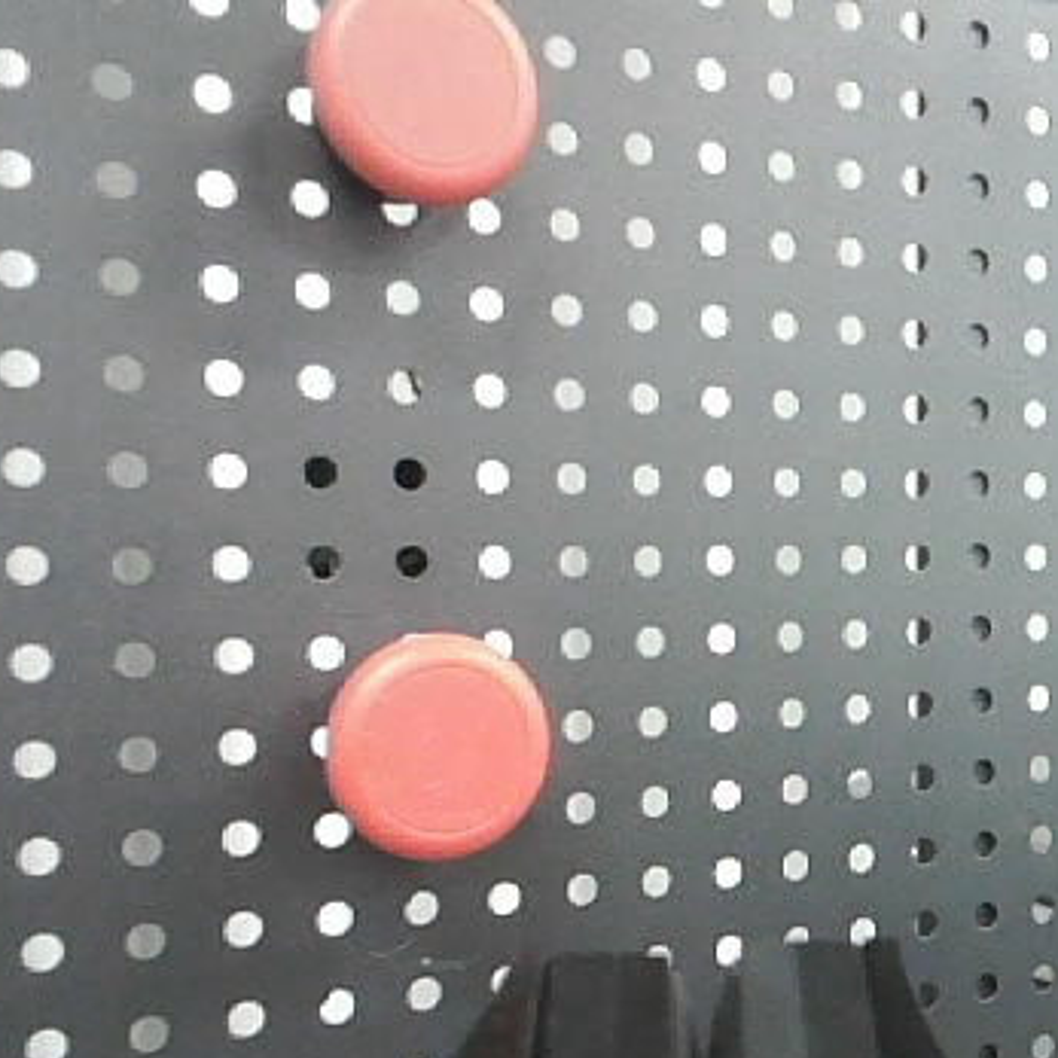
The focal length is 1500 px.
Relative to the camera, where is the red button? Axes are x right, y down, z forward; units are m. (-0.045, 0.011, 0.260)
